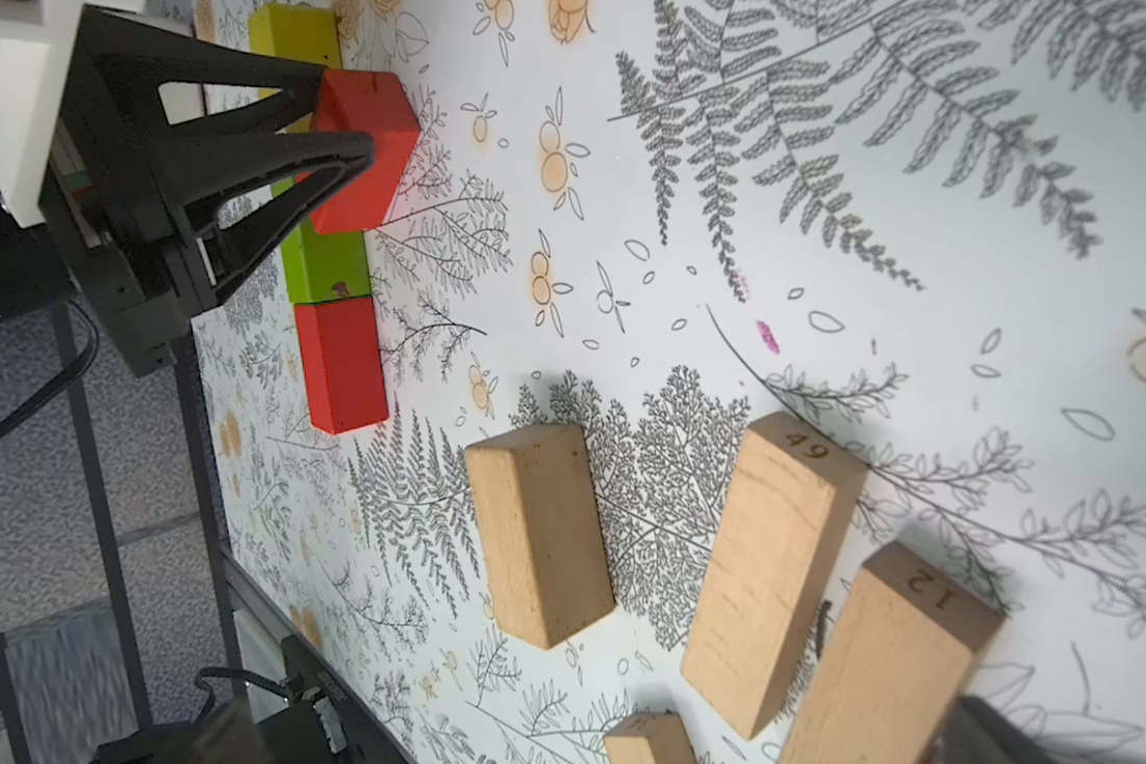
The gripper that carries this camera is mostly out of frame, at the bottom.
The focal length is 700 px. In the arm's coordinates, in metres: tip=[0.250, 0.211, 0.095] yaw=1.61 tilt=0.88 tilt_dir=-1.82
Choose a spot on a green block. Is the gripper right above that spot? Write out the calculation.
Green block: at (324, 266)
Spot straight below the gripper: (895, 528)
Offset right in the picture: about -0.259 m
Offset up in the picture: about 0.026 m
Picture right, in the arm's axes = (cos(yaw), sin(yaw)) = (cos(1.61), sin(1.61)) = (-0.039, 0.999)
Picture up, in the arm's axes = (-sin(yaw), cos(yaw)) = (-0.999, -0.039)
Move = offset right * picture right + offset up * picture up = -0.259 * (-0.039, 0.999) + 0.026 * (-0.999, -0.039) = (-0.016, -0.260) m
Target = tip + move = (0.250, 0.211) + (-0.016, -0.260) = (0.234, -0.049) m
Length of the move = sqrt((-0.016)^2 + (-0.260)^2) = 0.260 m
Lined up (within 0.02 m)? 0.260 >= 0.02, so no
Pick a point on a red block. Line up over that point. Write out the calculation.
Red block: at (388, 174)
Spot straight below the gripper: (895, 528)
Offset right in the picture: about -0.216 m
Offset up in the picture: about 0.065 m
Picture right, in the arm's axes = (cos(yaw), sin(yaw)) = (cos(1.61), sin(1.61)) = (-0.039, 0.999)
Picture up, in the arm's axes = (-sin(yaw), cos(yaw)) = (-0.999, -0.039)
Move = offset right * picture right + offset up * picture up = -0.216 * (-0.039, 0.999) + 0.065 * (-0.999, -0.039) = (-0.057, -0.218) m
Target = tip + move = (0.250, 0.211) + (-0.057, -0.218) = (0.193, -0.007) m
Length of the move = sqrt((-0.057)^2 + (-0.218)^2) = 0.225 m
Lined up already (within 0.02 m)? 0.225 >= 0.02, so no
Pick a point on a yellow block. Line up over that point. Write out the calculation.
Yellow block: at (290, 32)
Spot straight below the gripper: (895, 528)
Offset right in the picture: about -0.268 m
Offset up in the picture: about 0.120 m
Picture right, in the arm's axes = (cos(yaw), sin(yaw)) = (cos(1.61), sin(1.61)) = (-0.039, 0.999)
Picture up, in the arm's axes = (-sin(yaw), cos(yaw)) = (-0.999, -0.039)
Move = offset right * picture right + offset up * picture up = -0.268 * (-0.039, 0.999) + 0.120 * (-0.999, -0.039) = (-0.109, -0.272) m
Target = tip + move = (0.250, 0.211) + (-0.109, -0.272) = (0.141, -0.061) m
Length of the move = sqrt((-0.109)^2 + (-0.272)^2) = 0.293 m
Lined up already (within 0.02 m)? 0.293 >= 0.02, so no
